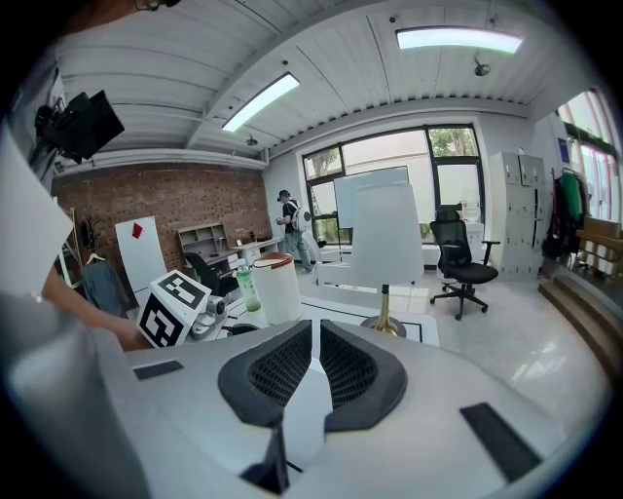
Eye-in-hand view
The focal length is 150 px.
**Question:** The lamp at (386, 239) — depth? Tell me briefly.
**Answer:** 24 centimeters.

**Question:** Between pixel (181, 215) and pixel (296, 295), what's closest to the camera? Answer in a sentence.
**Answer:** Pixel (296, 295) is in front.

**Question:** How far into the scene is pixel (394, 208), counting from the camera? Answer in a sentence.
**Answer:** The depth is 23 centimeters.

